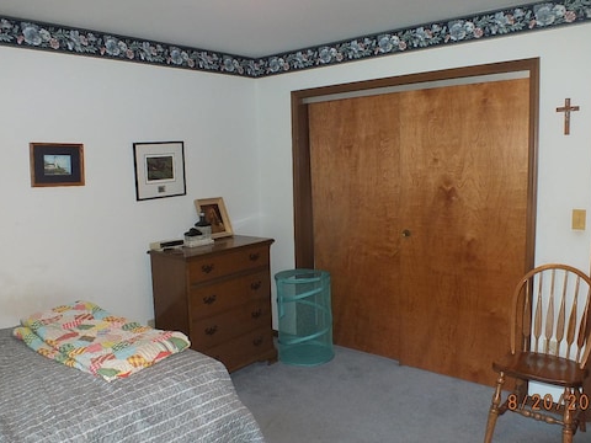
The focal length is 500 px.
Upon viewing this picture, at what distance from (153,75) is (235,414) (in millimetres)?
2353

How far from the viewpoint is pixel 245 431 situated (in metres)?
2.03

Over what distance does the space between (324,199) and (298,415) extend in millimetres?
1707

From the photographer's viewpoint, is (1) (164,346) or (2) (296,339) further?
(2) (296,339)

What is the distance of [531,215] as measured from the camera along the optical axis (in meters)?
2.93

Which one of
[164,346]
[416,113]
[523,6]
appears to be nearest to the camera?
[164,346]

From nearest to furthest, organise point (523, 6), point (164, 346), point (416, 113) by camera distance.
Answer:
1. point (164, 346)
2. point (523, 6)
3. point (416, 113)

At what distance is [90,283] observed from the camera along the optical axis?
3122 millimetres

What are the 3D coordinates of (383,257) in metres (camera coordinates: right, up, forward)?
(0.65, -0.27, 3.72)

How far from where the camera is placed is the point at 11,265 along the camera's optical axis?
2758mm

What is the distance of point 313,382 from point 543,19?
2.61 metres

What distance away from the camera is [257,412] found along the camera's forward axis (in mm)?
2982

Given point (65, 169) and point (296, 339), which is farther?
point (296, 339)

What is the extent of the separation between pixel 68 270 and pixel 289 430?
161 cm

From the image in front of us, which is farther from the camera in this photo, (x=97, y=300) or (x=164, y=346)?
(x=97, y=300)

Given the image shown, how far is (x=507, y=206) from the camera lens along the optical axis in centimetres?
310

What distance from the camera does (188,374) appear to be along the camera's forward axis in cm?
201

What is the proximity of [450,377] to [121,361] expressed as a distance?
7.55ft

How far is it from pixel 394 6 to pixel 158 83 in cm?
164

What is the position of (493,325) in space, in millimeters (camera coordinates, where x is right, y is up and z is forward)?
(1269, -669, 3228)

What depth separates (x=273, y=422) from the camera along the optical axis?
2862 millimetres

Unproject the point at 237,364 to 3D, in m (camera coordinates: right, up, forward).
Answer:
(-0.40, -0.99, 3.44)

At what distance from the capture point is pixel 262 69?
4.09 meters
